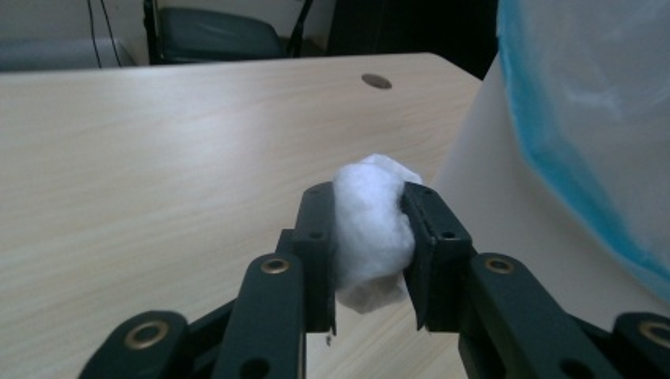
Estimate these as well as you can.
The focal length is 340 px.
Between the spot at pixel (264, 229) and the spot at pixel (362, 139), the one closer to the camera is the spot at pixel (264, 229).
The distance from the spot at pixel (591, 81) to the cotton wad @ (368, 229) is 136 mm.
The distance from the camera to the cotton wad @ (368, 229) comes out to 89 mm.
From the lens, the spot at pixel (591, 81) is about 151 mm away.
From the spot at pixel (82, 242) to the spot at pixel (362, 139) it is 275 mm.
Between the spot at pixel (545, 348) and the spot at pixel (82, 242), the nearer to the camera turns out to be the spot at pixel (545, 348).
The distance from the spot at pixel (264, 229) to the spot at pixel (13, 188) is 173 mm.
